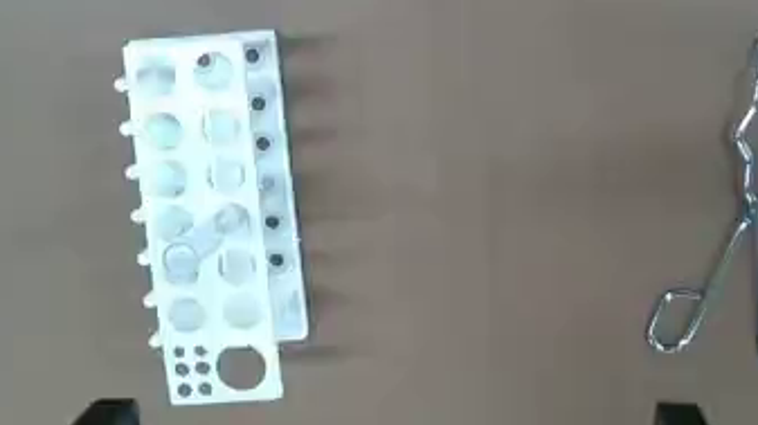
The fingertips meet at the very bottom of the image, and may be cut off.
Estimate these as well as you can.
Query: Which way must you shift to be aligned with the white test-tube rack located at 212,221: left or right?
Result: left
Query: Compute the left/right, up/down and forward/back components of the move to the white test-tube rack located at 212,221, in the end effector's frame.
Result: 138 mm left, 48 mm down, 356 mm forward
